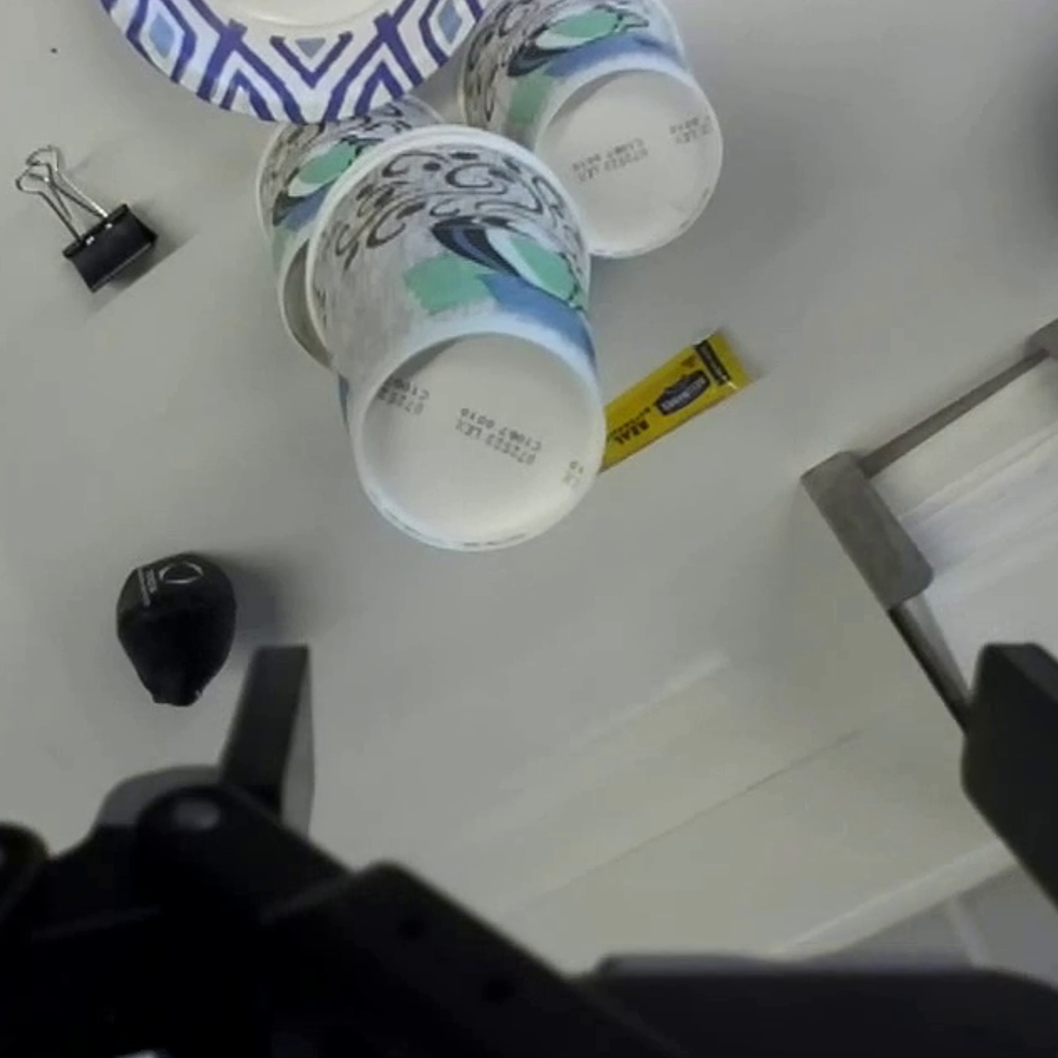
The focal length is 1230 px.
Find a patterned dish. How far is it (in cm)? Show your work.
Pixel: (290, 77)
Endpoints: (118, 25), (472, 25)
Apparent size = 472 - 118 = 354 px
Real size ≈ 12.4 cm
Depth = focal length × real size / apparent size = 1230 × 12.4 / 354 = 43.1 cm
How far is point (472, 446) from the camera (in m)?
0.31
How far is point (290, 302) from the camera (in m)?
0.41
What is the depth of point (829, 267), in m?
0.53
